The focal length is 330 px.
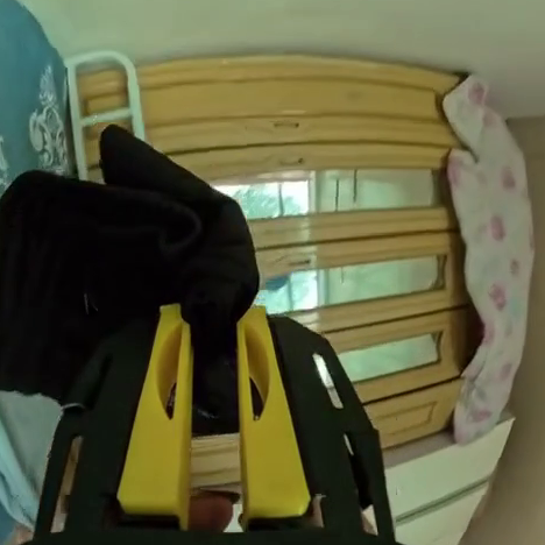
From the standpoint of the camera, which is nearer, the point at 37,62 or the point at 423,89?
the point at 37,62

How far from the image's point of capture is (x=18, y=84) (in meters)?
0.56

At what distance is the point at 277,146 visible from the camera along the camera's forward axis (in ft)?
3.74

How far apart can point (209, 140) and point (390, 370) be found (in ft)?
4.46

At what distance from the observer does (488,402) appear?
5.496ft

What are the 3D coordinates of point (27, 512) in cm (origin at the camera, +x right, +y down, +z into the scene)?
(-37.2, 36.8, 31.7)

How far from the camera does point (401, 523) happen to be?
5.765 ft

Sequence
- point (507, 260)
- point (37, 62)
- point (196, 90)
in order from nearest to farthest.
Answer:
point (37, 62) → point (196, 90) → point (507, 260)

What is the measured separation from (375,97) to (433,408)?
1.61m

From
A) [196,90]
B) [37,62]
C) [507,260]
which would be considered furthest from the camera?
[507,260]

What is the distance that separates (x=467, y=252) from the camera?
137.1cm

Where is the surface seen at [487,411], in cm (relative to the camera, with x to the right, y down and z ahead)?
(138.3, 79.5, 171.1)

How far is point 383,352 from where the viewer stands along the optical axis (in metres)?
1.56

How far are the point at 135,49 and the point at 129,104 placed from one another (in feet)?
0.69

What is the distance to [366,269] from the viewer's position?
1.44m

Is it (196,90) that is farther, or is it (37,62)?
(196,90)

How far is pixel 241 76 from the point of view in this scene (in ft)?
3.43

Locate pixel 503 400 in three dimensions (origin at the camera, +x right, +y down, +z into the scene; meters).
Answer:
(1.511, 0.730, 1.722)

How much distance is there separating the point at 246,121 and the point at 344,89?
0.41m

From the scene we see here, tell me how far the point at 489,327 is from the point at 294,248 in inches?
42.53

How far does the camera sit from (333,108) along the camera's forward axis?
1156mm

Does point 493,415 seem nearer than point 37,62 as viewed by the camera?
No

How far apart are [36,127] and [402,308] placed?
1.58 m
